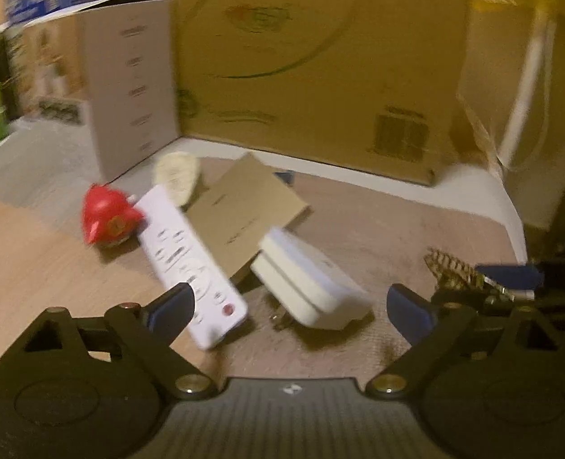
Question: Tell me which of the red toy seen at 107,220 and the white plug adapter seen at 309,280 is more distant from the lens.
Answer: The red toy, by depth.

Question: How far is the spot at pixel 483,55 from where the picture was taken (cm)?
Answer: The spot at pixel 483,55 sits about 69.3 cm away.

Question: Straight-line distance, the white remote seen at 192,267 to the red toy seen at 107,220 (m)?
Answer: Around 0.078 m.

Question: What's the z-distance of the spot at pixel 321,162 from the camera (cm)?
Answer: I'd say 36.3 cm.

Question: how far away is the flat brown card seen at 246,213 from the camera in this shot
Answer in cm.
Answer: That's 22.7 cm.

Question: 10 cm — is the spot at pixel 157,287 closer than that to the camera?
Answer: No.

